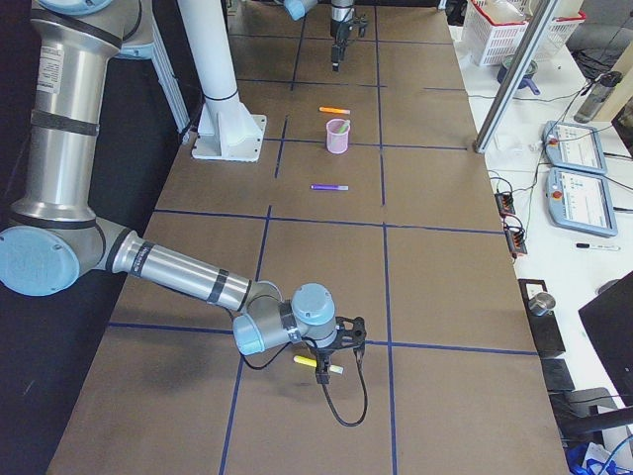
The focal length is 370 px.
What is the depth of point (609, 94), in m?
1.619
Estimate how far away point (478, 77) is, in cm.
191.5
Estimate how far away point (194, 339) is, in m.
1.010
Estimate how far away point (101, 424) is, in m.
0.894
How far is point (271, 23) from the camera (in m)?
2.039
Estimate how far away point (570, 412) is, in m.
0.988
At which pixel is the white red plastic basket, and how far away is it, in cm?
(493, 32), 181.2 cm
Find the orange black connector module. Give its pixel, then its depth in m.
(504, 201), 1.385 m
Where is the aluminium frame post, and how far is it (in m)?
(507, 97), 1.233 m
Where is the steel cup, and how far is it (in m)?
(541, 303), 1.082 m
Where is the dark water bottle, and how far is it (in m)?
(605, 81), 1.570 m
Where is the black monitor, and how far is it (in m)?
(607, 319), 0.911 m
